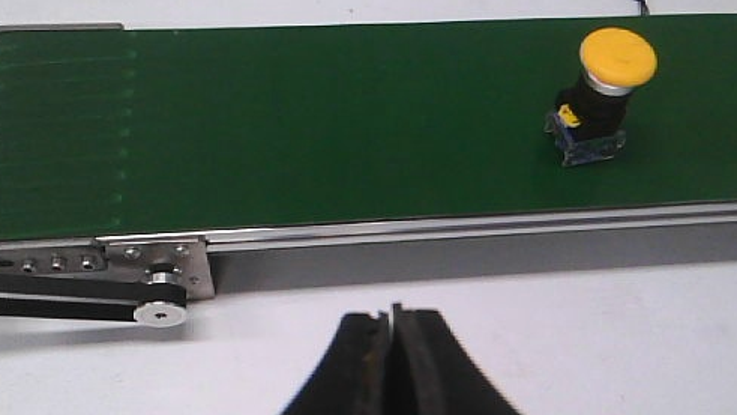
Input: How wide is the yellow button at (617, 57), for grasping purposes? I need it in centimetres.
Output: 3.7 centimeters
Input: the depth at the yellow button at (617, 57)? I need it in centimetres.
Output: 37.6 centimeters
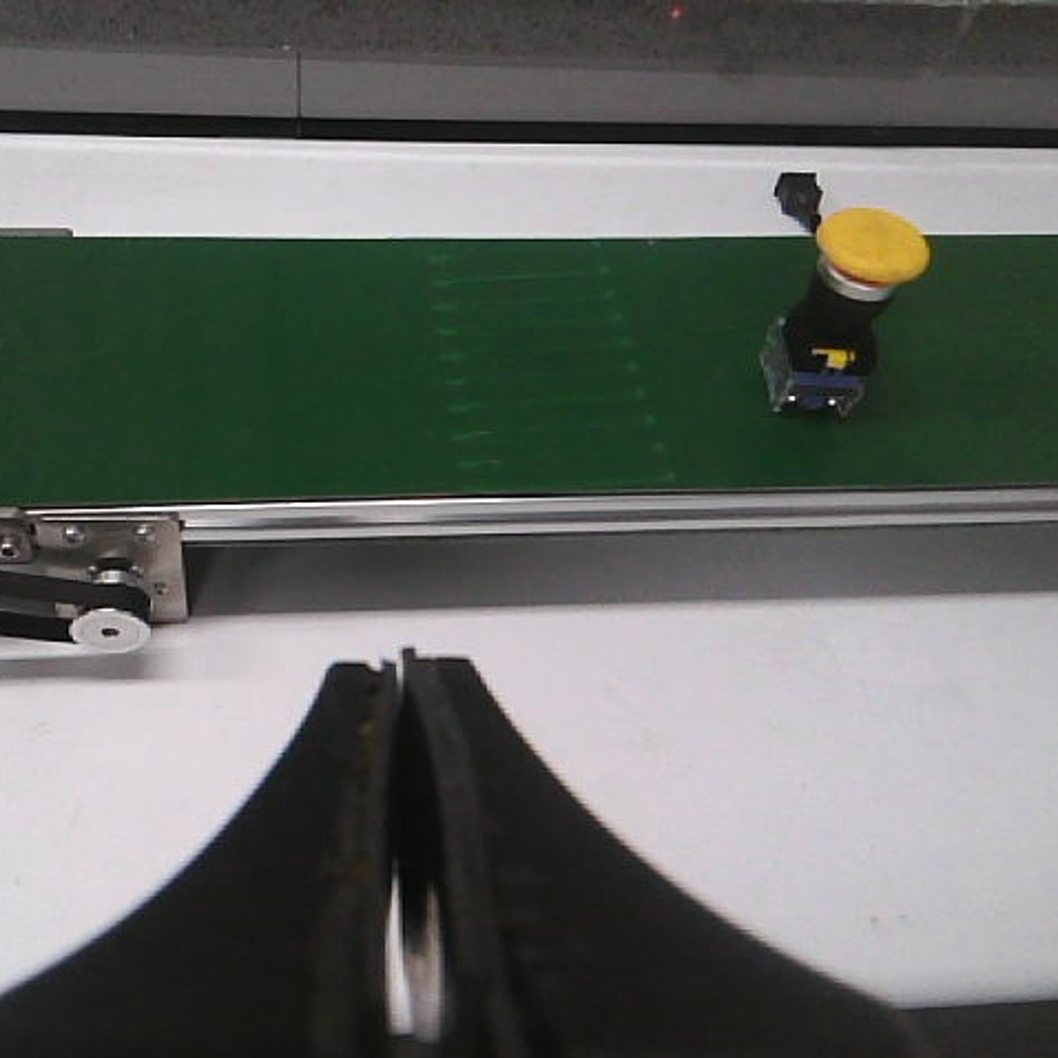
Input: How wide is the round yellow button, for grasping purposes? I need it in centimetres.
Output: 3.6 centimeters
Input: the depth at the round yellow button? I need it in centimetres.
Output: 37.8 centimeters
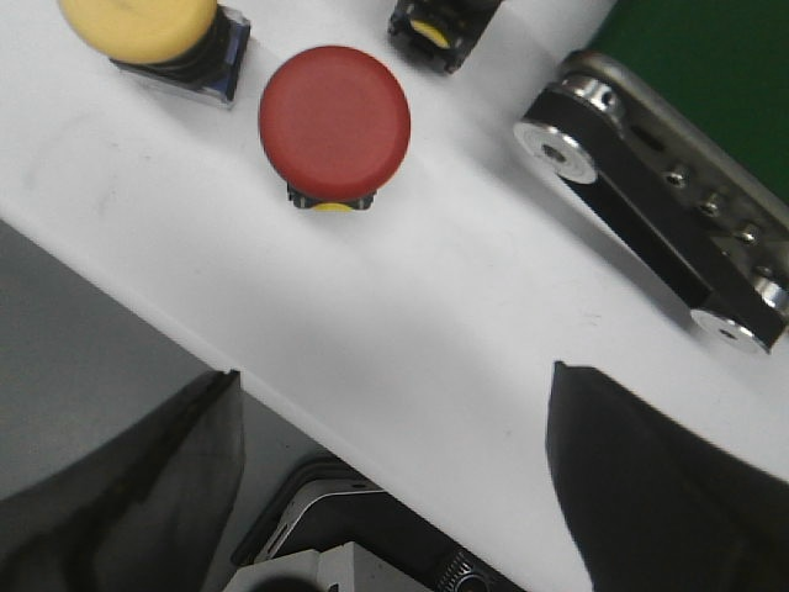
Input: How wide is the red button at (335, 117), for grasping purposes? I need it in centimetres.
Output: 3.8 centimeters
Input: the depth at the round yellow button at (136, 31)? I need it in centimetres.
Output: 14.5 centimeters
